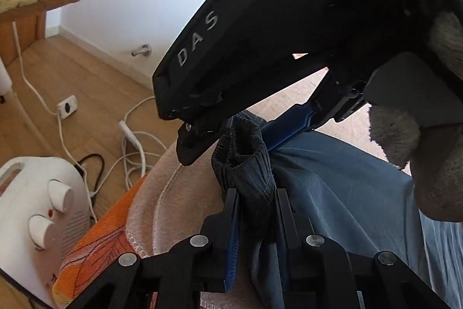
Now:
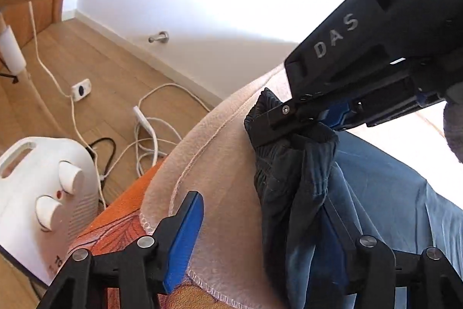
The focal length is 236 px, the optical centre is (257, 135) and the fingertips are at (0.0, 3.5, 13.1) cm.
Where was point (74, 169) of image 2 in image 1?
[63, 188]
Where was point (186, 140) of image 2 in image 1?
[167, 155]
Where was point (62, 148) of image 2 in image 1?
[51, 167]
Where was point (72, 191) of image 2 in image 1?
[63, 210]
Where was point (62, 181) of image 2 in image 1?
[52, 200]
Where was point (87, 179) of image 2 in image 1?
[78, 196]
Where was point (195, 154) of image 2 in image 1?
[176, 169]
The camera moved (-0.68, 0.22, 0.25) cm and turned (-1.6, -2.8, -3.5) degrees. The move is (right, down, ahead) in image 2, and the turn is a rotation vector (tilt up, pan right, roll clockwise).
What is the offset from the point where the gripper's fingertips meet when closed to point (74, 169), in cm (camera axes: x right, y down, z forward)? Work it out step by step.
Same point in image 1: (63, 188)
Lens distortion: too large to triangulate
Depth ≈ 21.1 cm
Right of the camera ≈ -21.4 cm
Down from the camera ≈ 4.0 cm
From the fingertips = (right, down, depth) − fingertips = (-21.4, 4.0, 21.1) − (0.0, 3.5, 13.1) = (-21.4, 0.5, 8.0) cm
Would closing now pinch that exact spot? no
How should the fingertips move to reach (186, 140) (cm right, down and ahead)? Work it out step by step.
Same point in image 1: (167, 155)
Lens distortion: small
Corrected for the turn = (167, 155) rotated by (1.6, 2.8, 3.5) degrees = (179, 143)
Shift in x = 179 − 186 = -7 px, too small to triangulate
Depth ≈ 14.5 cm
Right of the camera = (x − centre x) × depth / focal length = (186 − 257) × 14.5 / 236 = -4.4 cm
Down from the camera = (y − centre y) × depth / focal length = (140 − 135) × 14.5 / 236 = 0.3 cm
From the fingertips = (right, down, depth) − fingertips = (-4.4, 0.3, 14.5) − (0.0, 3.5, 13.1) = (-4.4, -3.2, 1.4) cm
Would closing now pinch that exact spot? no
